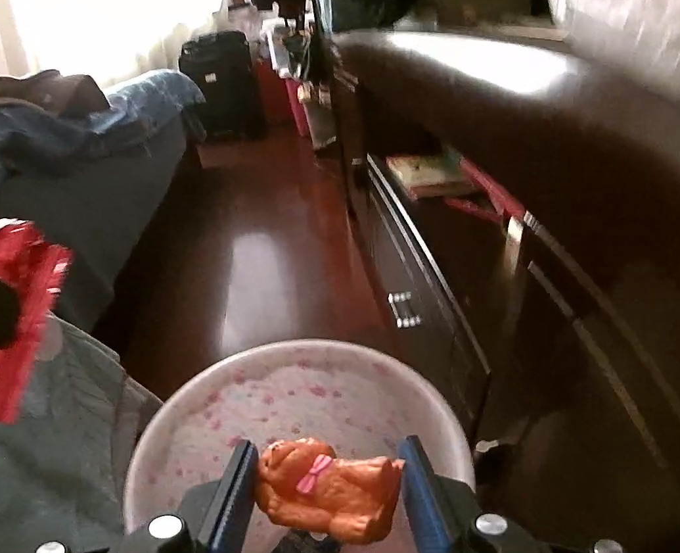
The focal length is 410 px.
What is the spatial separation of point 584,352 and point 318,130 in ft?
6.350

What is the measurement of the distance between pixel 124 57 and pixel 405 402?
3.113 m

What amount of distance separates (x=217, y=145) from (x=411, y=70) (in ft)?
7.930

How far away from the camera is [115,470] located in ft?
1.054

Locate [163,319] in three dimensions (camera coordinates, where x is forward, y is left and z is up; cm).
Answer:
(110.9, 52.1, -11.4)

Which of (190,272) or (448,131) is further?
(190,272)

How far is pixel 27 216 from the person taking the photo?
1.988 feet

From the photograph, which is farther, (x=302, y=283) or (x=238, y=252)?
(x=238, y=252)

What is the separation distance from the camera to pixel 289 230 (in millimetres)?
1429

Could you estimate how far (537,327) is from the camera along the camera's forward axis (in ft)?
0.757

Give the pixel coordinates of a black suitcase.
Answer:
(224, 84)

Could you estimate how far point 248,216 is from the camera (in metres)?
1.559

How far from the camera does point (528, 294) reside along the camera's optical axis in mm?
235

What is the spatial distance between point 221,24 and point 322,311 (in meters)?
2.428

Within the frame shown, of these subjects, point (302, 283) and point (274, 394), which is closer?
point (274, 394)

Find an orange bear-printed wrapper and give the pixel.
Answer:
(329, 490)

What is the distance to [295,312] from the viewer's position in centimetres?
106.7

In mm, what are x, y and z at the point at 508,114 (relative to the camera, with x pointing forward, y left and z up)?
(211, -97, 99)

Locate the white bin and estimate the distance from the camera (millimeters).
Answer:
(197, 408), 277 millimeters

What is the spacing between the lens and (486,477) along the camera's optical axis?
0.340 metres
